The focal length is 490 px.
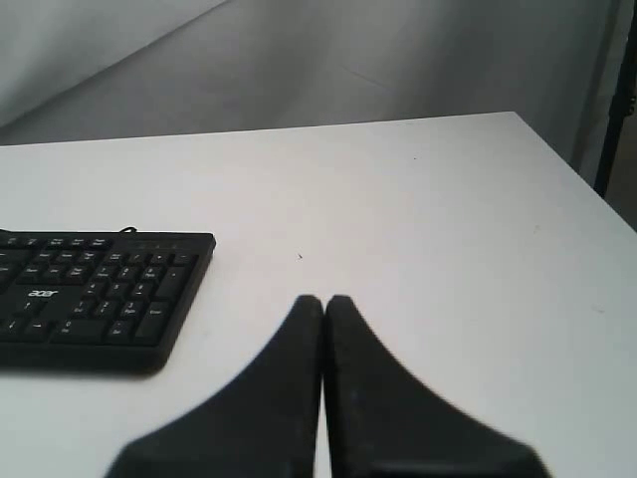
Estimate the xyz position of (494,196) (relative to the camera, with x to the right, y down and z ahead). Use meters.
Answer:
(0.181, -0.023, 0.506)

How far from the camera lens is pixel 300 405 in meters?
0.067

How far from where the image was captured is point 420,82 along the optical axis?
0.902 metres

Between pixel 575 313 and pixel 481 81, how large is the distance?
2.084ft

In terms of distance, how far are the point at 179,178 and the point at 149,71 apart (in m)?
0.391

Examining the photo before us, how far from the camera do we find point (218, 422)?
62mm

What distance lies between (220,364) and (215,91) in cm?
66.2

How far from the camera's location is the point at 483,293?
38.5 centimetres

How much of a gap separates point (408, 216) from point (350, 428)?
429 millimetres

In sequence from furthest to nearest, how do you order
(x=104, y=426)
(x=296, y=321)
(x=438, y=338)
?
(x=438, y=338) → (x=104, y=426) → (x=296, y=321)

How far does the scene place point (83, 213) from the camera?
1.672 feet

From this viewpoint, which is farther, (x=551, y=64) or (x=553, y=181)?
(x=551, y=64)

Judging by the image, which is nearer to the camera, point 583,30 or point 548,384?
point 548,384

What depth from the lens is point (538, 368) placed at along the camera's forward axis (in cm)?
32.3

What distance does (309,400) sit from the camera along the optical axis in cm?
7.0

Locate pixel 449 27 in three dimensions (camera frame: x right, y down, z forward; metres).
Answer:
(0.228, -0.332, 0.855)

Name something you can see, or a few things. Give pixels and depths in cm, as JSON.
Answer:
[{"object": "dark stand", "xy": [615, 111], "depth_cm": 85.9}]

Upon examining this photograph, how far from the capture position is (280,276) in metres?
0.411
